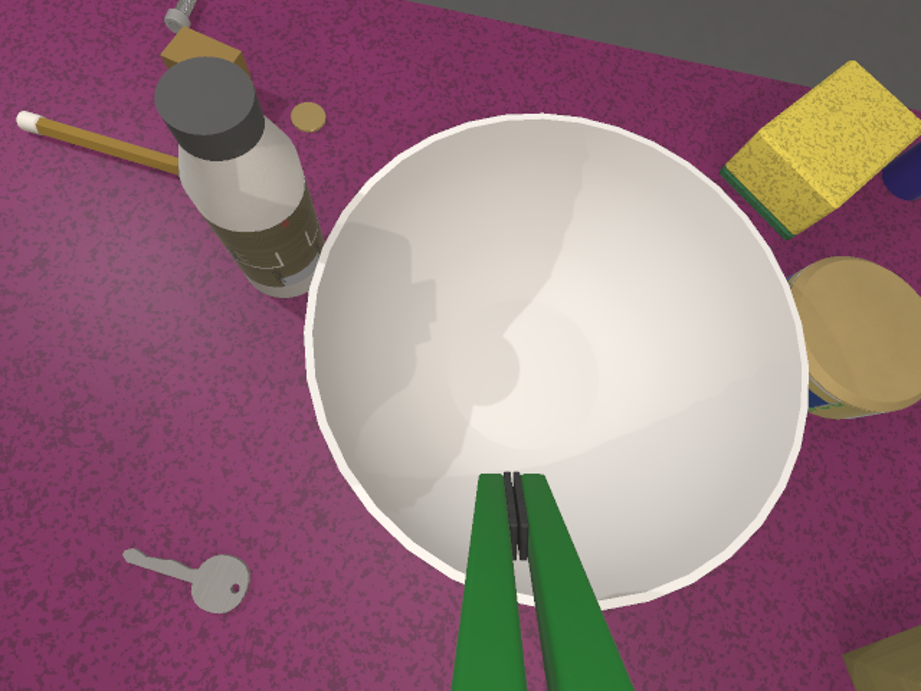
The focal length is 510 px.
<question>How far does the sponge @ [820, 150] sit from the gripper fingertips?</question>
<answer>Around 28 cm, I'd say.</answer>
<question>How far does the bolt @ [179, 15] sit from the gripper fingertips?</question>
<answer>Around 33 cm, I'd say.</answer>
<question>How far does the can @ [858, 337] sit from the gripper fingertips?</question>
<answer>Around 23 cm, I'd say.</answer>
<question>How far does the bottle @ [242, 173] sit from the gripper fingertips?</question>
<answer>Around 14 cm, I'd say.</answer>
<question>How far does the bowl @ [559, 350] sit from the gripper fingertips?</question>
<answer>Around 14 cm, I'd say.</answer>
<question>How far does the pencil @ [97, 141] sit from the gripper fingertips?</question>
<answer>Around 29 cm, I'd say.</answer>
